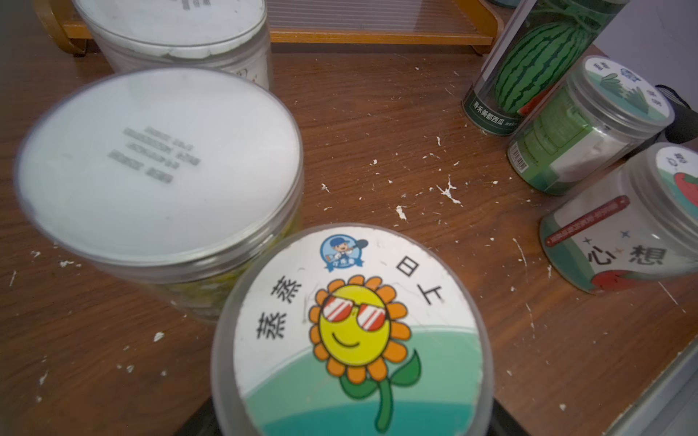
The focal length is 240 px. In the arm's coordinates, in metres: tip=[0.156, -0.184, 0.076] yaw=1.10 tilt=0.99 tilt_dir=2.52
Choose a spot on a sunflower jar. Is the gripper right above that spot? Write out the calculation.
Sunflower jar: pixel (355, 332)
Spot straight below the gripper: (349, 374)
Gap right in the image ≈ -0.007 m, ignoring height (the point only appears right of the landing spot because of the viewpoint)
Gap up in the image ≈ 0.009 m
Image right, in the arm's axes = (cos(yaw), sin(yaw)) = (cos(1.10), sin(1.10)) = (0.454, 0.891)
Image up, in the arm's axes = (-sin(yaw), cos(yaw)) = (-0.891, 0.454)
Move = gap right × image right + gap up × image up = -0.007 × (0.454, 0.891) + 0.009 × (-0.891, 0.454) = (-0.011, -0.002) m
Goal = tip + move = (0.156, -0.184) + (-0.011, -0.002) = (0.145, -0.186) m
Length of the move = √((-0.011)² + (-0.002)²) = 0.011 m
Lined up (within 0.02 m)? 0.011 < 0.02, so yes
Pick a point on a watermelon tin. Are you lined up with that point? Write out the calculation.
Watermelon tin: pixel (536, 64)
Spot straight below the gripper: (349, 374)
Gap right in the image ≈ 0.175 m
Gap up in the image ≈ 0.237 m
Image right, in the arm's axes = (cos(yaw), sin(yaw)) = (cos(1.10), sin(1.10)) = (0.454, 0.891)
Image up, in the arm's axes = (-sin(yaw), cos(yaw)) = (-0.891, 0.454)
Move = gap right × image right + gap up × image up = 0.175 × (0.454, 0.891) + 0.237 × (-0.891, 0.454) = (-0.132, 0.264) m
Goal = tip + move = (0.156, -0.184) + (-0.132, 0.264) = (0.024, 0.080) m
Length of the move = √((-0.132)² + 0.264²) = 0.295 m
Lined up (within 0.02 m)? 0.295 ≥ 0.02, so no
